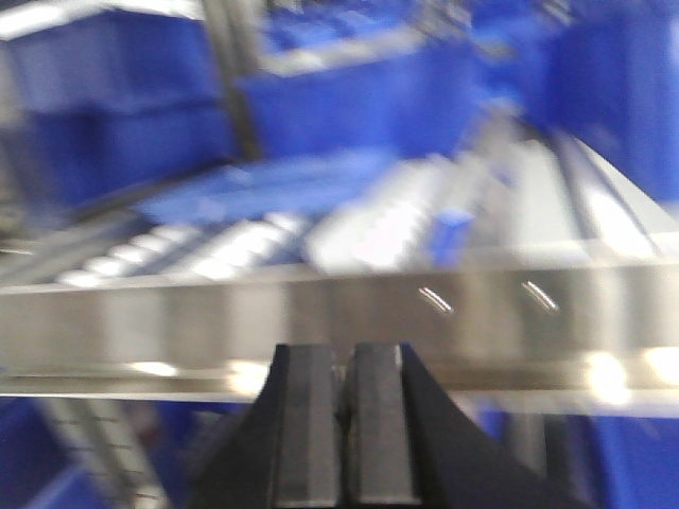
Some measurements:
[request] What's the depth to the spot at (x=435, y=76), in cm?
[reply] 73.6
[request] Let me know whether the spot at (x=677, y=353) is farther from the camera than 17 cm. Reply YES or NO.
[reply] YES
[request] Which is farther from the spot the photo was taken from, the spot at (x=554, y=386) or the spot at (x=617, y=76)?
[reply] spot at (x=617, y=76)
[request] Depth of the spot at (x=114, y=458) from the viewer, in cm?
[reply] 63.6
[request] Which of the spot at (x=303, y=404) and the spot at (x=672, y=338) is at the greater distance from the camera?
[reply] spot at (x=672, y=338)
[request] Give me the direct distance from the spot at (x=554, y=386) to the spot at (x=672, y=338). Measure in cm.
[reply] 6.7
